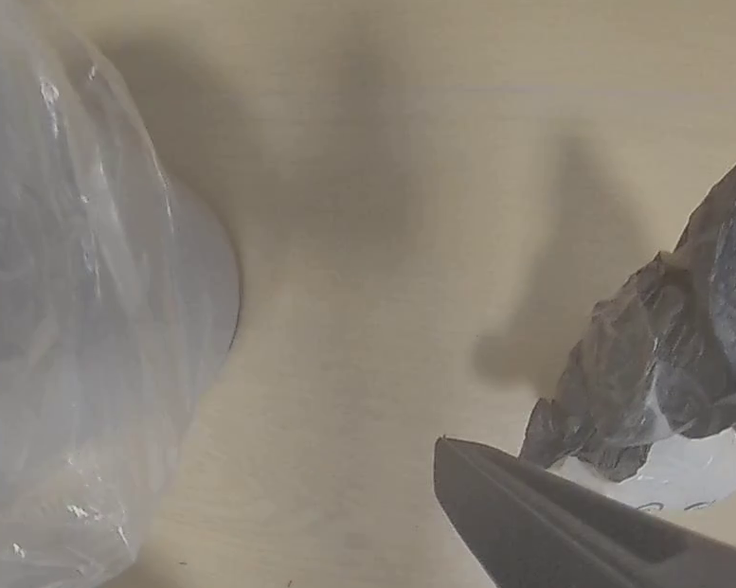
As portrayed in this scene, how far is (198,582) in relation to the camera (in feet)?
0.993

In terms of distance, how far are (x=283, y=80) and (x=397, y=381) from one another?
21.5 cm

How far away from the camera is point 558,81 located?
0.303 meters

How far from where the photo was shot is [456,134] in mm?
309

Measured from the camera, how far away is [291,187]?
320 mm

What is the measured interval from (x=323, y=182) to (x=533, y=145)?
0.134 m

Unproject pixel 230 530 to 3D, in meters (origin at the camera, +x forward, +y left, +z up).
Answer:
(0.304, 0.080, -0.157)

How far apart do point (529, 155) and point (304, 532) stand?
265mm

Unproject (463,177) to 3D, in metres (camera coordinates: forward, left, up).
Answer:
(0.306, -0.061, 0.069)

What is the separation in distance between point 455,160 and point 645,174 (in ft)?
0.386

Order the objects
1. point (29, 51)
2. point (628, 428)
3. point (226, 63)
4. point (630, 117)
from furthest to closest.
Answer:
point (226, 63)
point (630, 117)
point (628, 428)
point (29, 51)

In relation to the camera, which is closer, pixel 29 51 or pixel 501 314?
pixel 29 51

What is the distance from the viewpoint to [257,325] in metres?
0.315

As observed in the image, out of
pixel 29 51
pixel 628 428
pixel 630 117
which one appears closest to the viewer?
pixel 29 51

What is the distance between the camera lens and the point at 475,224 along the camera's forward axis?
0.996 feet

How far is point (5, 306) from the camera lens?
0.086m

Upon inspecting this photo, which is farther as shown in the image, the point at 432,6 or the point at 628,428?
the point at 432,6

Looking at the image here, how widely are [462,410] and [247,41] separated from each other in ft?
0.964

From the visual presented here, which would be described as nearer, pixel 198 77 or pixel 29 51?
pixel 29 51

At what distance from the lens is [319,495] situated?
0.301 meters

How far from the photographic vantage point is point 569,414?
21.1 centimetres

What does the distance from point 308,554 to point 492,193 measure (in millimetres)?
244

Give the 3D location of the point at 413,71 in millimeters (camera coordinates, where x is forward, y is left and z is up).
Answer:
(315, -36, 145)
